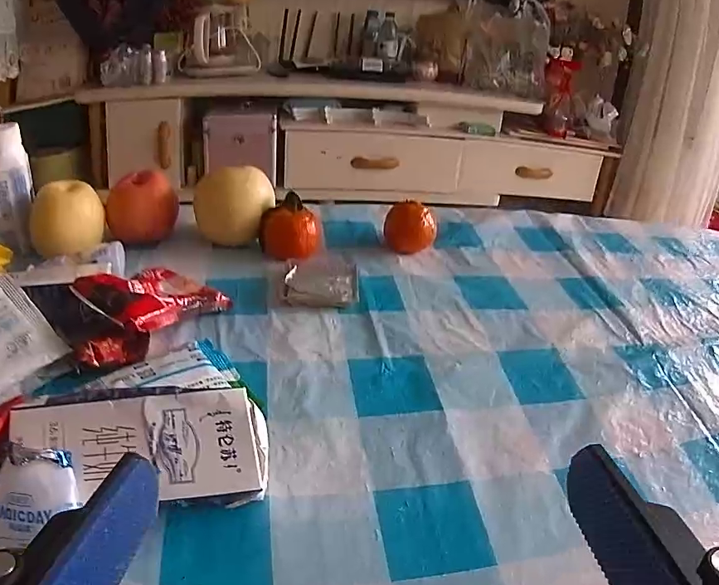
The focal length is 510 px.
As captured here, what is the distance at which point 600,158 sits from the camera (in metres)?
1.611

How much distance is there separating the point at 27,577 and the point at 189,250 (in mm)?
439

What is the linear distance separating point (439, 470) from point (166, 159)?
1395 millimetres

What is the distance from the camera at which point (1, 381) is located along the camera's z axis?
0.840 feet

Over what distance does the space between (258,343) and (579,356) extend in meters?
0.250

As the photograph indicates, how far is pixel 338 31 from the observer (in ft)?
5.202

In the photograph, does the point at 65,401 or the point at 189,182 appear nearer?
the point at 65,401

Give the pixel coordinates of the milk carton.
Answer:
(153,446)

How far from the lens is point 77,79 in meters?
1.351

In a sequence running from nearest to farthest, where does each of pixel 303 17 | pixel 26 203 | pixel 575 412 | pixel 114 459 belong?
1. pixel 114 459
2. pixel 575 412
3. pixel 26 203
4. pixel 303 17

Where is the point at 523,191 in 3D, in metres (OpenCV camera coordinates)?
(0.556, -0.346, 1.643)

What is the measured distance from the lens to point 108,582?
0.249 ft

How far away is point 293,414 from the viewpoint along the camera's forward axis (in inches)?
12.04

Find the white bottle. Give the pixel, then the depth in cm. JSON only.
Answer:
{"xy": [7, 172], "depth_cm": 39.7}

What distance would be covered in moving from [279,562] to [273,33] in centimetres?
167.3

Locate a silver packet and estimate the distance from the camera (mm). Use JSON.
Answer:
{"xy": [320, 283], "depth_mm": 419}

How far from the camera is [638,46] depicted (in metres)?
1.421

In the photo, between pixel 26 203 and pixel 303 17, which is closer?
pixel 26 203

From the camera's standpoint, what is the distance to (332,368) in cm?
34.6

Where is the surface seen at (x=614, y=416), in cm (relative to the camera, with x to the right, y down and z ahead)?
(18.0, 8.6, 31.9)

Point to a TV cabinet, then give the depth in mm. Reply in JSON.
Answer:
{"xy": [368, 152], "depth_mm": 1493}
